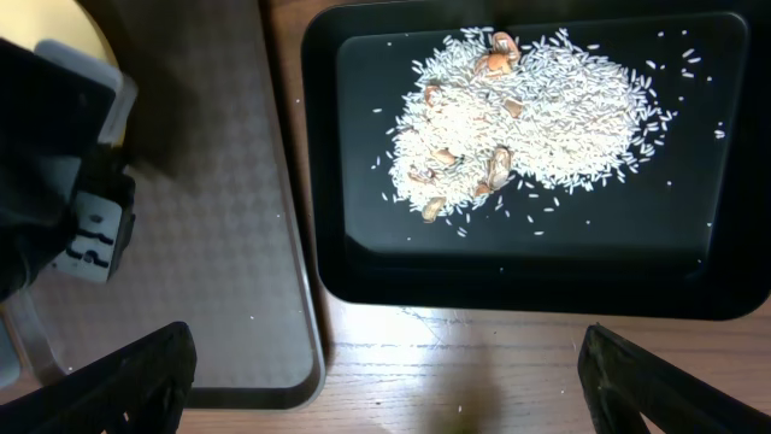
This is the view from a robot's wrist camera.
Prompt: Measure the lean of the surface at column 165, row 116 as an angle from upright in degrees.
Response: 90

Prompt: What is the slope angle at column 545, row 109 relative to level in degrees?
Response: 5

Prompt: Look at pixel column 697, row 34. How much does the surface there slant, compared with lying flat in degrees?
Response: 1

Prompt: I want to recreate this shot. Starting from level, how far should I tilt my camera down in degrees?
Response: 72

